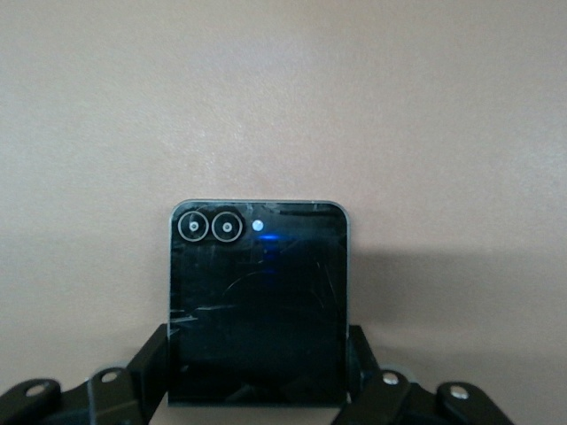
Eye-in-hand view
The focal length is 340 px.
(1) Work out how far the point at x=330, y=411 is from the point at x=158, y=49. Answer in meters. Reply in plain English.
Solution: The actual distance between the point at x=330, y=411 and the point at x=158, y=49 is close to 0.182 meters.
(2) the depth at the point at x=76, y=373 in meters? Reply in plain English.
Solution: The range from the camera to the point at x=76, y=373 is 0.158 meters.
(3) the depth at the point at x=330, y=411 in meters? Reply in plain English.
Solution: The point at x=330, y=411 lies at roughly 0.152 meters from the camera.
(4) How far off is the point at x=158, y=49 from whoever took this picture in meters? Reply in plain English.
Solution: Looking through the camera, the point at x=158, y=49 is about 0.156 meters away.
(5) Could you estimate how far the point at x=401, y=175 is from the camera in meters? Reply in plain English.
Solution: The depth of the point at x=401, y=175 is 0.151 meters.
